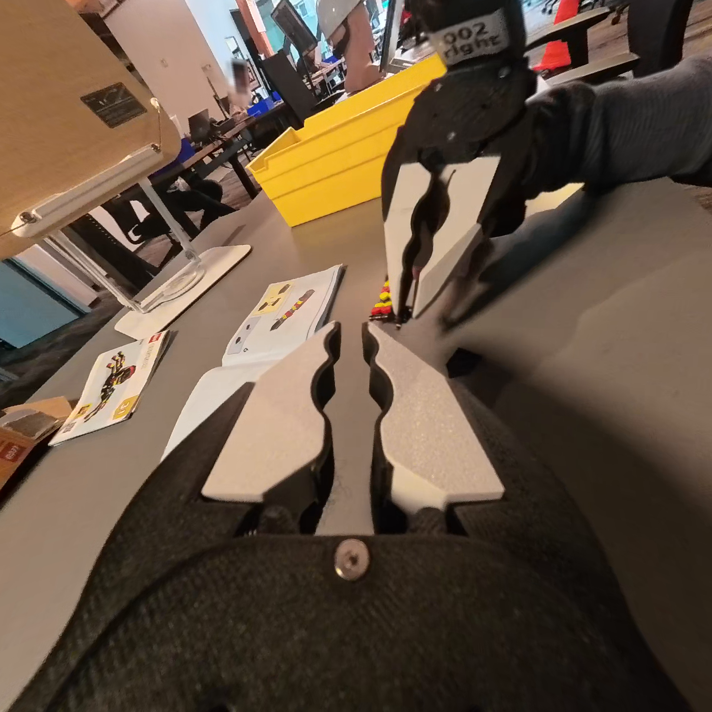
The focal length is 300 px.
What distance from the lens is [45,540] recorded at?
23.0cm

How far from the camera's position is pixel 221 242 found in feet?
1.965

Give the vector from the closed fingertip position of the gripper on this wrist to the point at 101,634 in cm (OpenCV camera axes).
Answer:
(-3.8, 5.7, -10.7)

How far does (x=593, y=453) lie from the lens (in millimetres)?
136

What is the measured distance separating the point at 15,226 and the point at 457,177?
446mm

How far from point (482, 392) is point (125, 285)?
310.7cm

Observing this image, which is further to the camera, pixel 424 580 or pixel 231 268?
pixel 231 268

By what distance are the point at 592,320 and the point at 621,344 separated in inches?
0.89

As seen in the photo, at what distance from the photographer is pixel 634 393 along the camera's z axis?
146 mm

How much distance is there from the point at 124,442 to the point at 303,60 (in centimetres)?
317.8

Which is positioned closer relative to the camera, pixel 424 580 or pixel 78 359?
pixel 424 580

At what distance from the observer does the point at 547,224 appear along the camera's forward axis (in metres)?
0.256

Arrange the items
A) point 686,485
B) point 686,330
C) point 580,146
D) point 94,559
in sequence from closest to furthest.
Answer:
point 686,485 → point 686,330 → point 94,559 → point 580,146

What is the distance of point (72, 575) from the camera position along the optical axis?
0.650 feet

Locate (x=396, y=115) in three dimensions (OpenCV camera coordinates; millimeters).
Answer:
(48, -285, 354)

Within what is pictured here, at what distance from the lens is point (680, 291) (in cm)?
17.1

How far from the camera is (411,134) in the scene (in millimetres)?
201

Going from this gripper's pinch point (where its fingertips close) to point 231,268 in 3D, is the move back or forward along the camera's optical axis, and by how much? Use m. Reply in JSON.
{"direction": "forward", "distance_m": 0.321}

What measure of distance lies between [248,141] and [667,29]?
9.020 feet

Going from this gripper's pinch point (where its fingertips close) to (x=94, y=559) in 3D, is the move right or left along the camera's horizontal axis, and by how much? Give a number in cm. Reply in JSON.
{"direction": "left", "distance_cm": 17.6}

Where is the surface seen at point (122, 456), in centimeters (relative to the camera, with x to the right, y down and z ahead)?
(-20.4, 8.8, 26.1)

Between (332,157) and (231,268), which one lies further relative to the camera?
(231,268)

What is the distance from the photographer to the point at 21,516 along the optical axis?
0.849 ft

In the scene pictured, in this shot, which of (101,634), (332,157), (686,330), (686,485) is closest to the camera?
(101,634)

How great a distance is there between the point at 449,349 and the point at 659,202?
198 mm

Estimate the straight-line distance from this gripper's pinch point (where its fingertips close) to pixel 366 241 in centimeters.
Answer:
24.2

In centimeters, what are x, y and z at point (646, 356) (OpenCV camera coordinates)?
(15.1, 0.0, 15.5)
